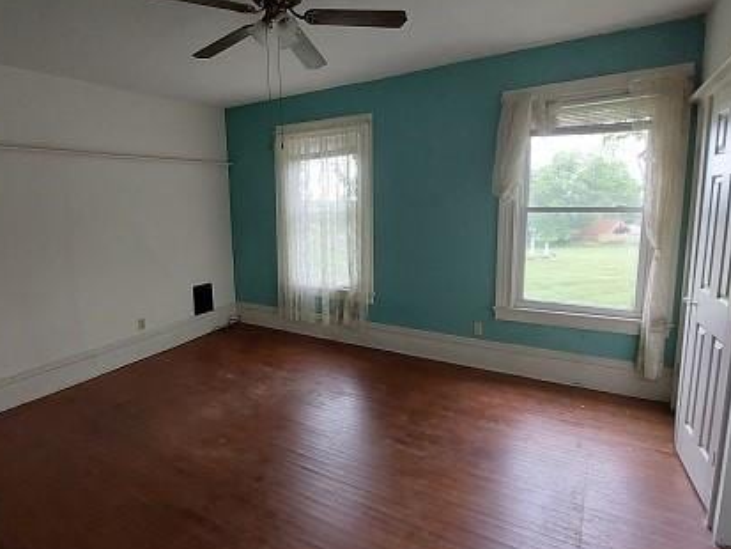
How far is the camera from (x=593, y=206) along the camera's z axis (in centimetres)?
356

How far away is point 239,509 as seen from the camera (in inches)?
87.7

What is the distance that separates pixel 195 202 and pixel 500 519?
13.5ft

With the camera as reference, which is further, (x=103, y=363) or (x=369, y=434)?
(x=103, y=363)

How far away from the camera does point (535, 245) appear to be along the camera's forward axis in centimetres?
383

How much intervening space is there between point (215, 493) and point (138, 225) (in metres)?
2.86

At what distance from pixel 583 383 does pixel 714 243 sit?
164 centimetres

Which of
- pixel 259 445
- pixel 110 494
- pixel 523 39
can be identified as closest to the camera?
pixel 110 494

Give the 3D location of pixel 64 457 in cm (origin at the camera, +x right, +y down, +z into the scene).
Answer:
(-192, 116, 257)

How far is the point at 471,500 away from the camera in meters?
2.40

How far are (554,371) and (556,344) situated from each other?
225mm

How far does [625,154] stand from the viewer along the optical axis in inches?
135

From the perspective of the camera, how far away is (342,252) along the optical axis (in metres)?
4.59

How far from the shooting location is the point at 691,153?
3.25m

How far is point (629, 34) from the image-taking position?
3265 millimetres

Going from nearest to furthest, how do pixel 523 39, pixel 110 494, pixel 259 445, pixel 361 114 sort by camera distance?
pixel 110 494 < pixel 259 445 < pixel 523 39 < pixel 361 114

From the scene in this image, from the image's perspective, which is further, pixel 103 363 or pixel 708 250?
pixel 103 363

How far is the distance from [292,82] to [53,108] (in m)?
2.10

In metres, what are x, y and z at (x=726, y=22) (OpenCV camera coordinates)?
(1.94, -1.39, 2.67)

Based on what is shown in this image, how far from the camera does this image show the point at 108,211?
151 inches

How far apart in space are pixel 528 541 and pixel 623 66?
10.2ft

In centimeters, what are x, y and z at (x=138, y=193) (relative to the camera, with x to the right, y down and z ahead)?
(-229, -81, 410)

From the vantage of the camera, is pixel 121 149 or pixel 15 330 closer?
pixel 15 330
